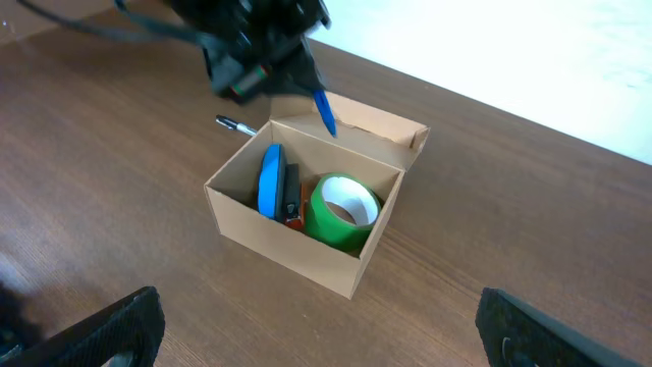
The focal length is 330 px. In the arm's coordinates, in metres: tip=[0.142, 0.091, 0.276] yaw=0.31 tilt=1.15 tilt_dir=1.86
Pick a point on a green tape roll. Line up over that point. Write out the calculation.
Green tape roll: at (340, 190)
Where the gripper would land: below the image
Error right in the image ~ 0.032 m
Error up in the image ~ 0.245 m
Image right, in the arm's axes = (cos(yaw), sin(yaw)) = (cos(0.31), sin(0.31)) = (0.952, 0.305)
Image up, in the arm's axes = (-sin(yaw), cos(yaw)) = (-0.305, 0.952)
Move = error right * image right + error up * image up = 0.032 * (0.952, 0.305) + 0.245 * (-0.305, 0.952) = (-0.044, 0.243) m
Target = tip + move = (0.142, 0.091) + (-0.044, 0.243) = (0.098, 0.334) m
Length of the move = sqrt((-0.044)**2 + 0.243**2) = 0.247 m
Lined up before moving (within 0.02 m)? 0.247 >= 0.02, so no
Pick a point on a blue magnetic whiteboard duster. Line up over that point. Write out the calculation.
Blue magnetic whiteboard duster: at (272, 172)
Where the gripper would land: below the image
Error right in the image ~ -0.055 m
Error up in the image ~ 0.243 m
Image right, in the arm's axes = (cos(yaw), sin(yaw)) = (cos(0.31), sin(0.31)) = (0.952, 0.305)
Image up, in the arm's axes = (-sin(yaw), cos(yaw)) = (-0.305, 0.952)
Move = error right * image right + error up * image up = -0.055 * (0.952, 0.305) + 0.243 * (-0.305, 0.952) = (-0.126, 0.215) m
Target = tip + move = (0.142, 0.091) + (-0.126, 0.215) = (0.016, 0.306) m
Length of the move = sqrt((-0.126)**2 + 0.215**2) = 0.249 m
Lined up before moving (within 0.02 m)? 0.249 >= 0.02, so no
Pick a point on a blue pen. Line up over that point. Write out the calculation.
Blue pen: at (320, 95)
Where the gripper would land: below the image
Error right in the image ~ 0.000 m
Error up in the image ~ 0.238 m
Image right, in the arm's axes = (cos(yaw), sin(yaw)) = (cos(0.31), sin(0.31)) = (0.952, 0.305)
Image up, in the arm's axes = (-sin(yaw), cos(yaw)) = (-0.305, 0.952)
Move = error right * image right + error up * image up = 0.000 * (0.952, 0.305) + 0.238 * (-0.305, 0.952) = (-0.073, 0.227) m
Target = tip + move = (0.142, 0.091) + (-0.073, 0.227) = (0.069, 0.318) m
Length of the move = sqrt((-0.073)**2 + 0.227**2) = 0.238 m
Lined up before moving (within 0.02 m)? 0.238 >= 0.02, so no
